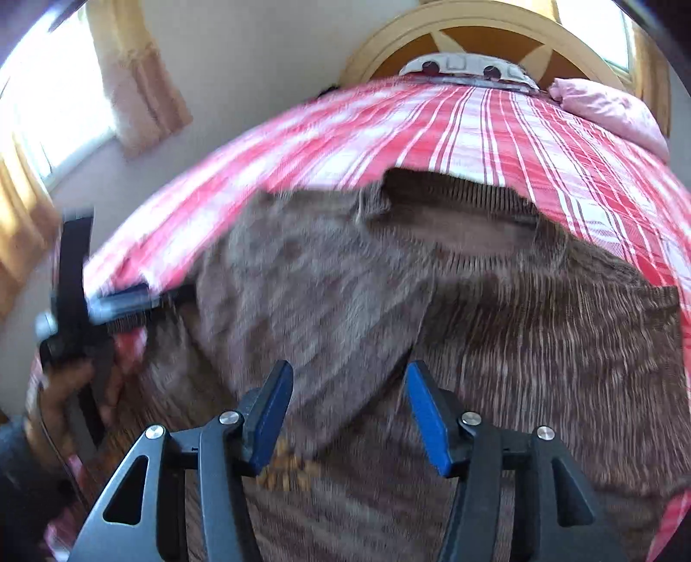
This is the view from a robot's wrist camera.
<question>How far does the sweater @ (x=496, y=328) lie from the point of view of this shot? No need to be exact.</question>
<answer>128mm</answer>
<question>How far does the surface at (x=521, y=300) lie from the point of view of this shot? No need to be exact.</question>
<answer>129mm</answer>
<question>How far does the surface at (x=150, y=176) lie from the point of view of this shot? No need to be exact.</question>
<answer>948mm</answer>
